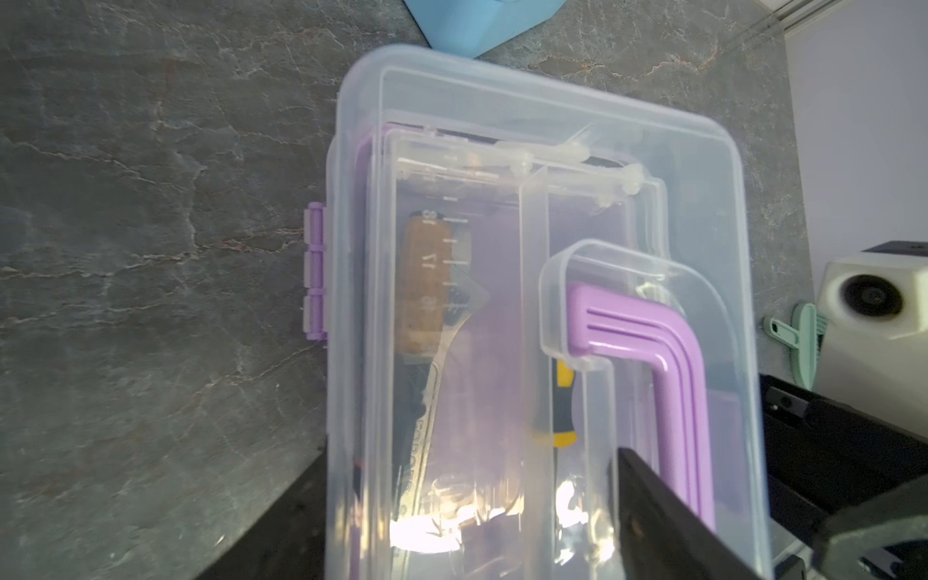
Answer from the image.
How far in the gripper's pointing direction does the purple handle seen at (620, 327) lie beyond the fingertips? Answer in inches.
0.9
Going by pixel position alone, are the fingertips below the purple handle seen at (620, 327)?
yes
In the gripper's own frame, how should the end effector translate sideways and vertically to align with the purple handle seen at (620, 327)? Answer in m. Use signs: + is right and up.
(+0.049, +0.031)
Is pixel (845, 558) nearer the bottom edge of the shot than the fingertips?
yes
